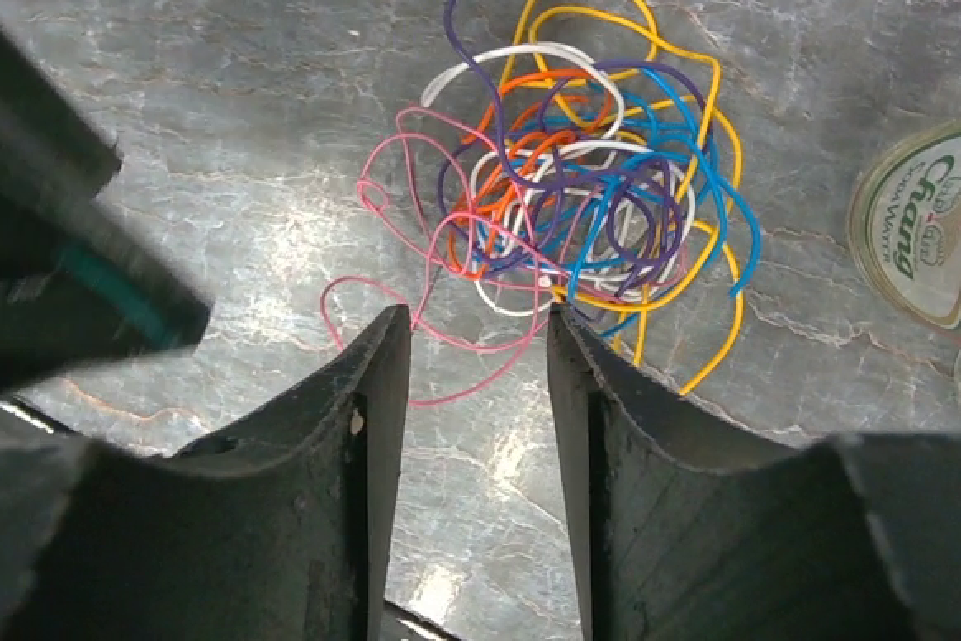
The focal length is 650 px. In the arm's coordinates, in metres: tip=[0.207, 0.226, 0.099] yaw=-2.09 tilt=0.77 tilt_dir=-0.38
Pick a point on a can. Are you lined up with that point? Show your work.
Can: pixel (935, 207)
Spot straight below the gripper: (507, 268)
Error right in the image ≈ 0.112 m
Error up in the image ≈ 0.026 m
Image right, in the arm's axes = (cos(yaw), sin(yaw)) = (cos(-2.09), sin(-2.09)) = (-0.496, -0.868)
Image up, in the arm's axes = (-sin(yaw), cos(yaw)) = (0.868, -0.496)
Move = error right · image right + error up · image up = 0.112 · (-0.496, -0.868) + 0.026 · (0.868, -0.496) = (-0.033, -0.110) m
Target = tip + move = (0.207, 0.226) + (-0.033, -0.110) = (0.174, 0.116) m
Length of the move = √((-0.033)² + (-0.110)²) = 0.115 m
Lined up (within 0.02 m)? 0.115 ≥ 0.02, so no
